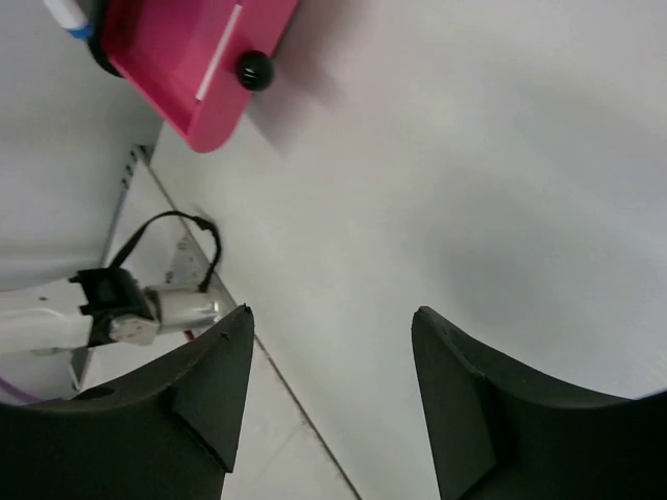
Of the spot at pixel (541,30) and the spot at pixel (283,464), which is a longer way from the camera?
spot at pixel (283,464)
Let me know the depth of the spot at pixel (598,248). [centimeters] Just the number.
27
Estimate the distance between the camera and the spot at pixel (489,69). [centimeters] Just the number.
31
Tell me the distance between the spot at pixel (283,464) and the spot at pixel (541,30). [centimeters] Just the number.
50
